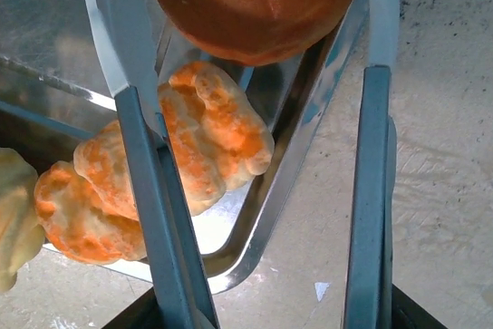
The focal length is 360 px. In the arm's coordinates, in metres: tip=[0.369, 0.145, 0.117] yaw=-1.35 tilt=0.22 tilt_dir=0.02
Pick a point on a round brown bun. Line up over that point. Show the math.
Round brown bun: pixel (249, 7)
Spot straight below the gripper: (264, 188)
Gap right in the image: about -0.005 m
Gap up in the image: about 0.083 m
Image right, in the arm's axes = (cos(yaw), sin(yaw)) = (cos(-1.35), sin(-1.35)) = (0.219, -0.976)
Image up, in the arm's axes = (-sin(yaw), cos(yaw)) = (0.976, 0.219)
Move = gap right * image right + gap up * image up = -0.005 * (0.219, -0.976) + 0.083 * (0.976, 0.219) = (0.080, 0.023) m
Goal = tip + move = (0.369, 0.145) + (0.080, 0.023) = (0.449, 0.168) m
Distance to move = sqrt(0.080^2 + 0.023^2) = 0.083 m
Already lined up (within 0.02 m)? 0.083 >= 0.02, so no
